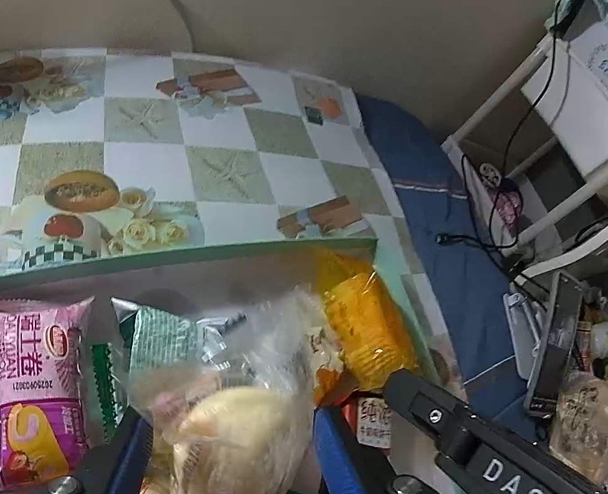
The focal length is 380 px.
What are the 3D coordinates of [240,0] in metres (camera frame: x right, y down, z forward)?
(-0.052, -0.269, 0.347)

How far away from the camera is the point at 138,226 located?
0.793 feet

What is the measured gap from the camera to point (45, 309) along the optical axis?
6.35 inches

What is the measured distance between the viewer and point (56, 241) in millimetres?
207

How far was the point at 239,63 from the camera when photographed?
388 millimetres

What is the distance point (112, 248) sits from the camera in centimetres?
22.5

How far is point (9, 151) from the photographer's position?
8.67 inches

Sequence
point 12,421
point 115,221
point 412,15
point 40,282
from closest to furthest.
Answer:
point 12,421
point 40,282
point 115,221
point 412,15

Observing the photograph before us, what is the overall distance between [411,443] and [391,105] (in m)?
0.473

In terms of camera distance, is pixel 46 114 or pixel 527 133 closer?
pixel 46 114

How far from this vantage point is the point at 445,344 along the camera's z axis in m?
0.337

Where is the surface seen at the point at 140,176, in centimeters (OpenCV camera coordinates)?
(-11.9, -5.6, 26.5)

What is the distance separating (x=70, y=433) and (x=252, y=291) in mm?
152

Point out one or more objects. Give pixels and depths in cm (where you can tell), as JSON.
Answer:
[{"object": "clear bag", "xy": [239, 460]}, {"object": "white rack", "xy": [575, 136]}, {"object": "pink roll-cake packet", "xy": [39, 385], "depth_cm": 13.0}]

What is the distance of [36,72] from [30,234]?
0.623ft

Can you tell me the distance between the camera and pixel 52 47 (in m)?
0.296

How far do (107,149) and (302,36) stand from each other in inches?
10.91

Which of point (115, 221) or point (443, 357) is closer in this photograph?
point (115, 221)
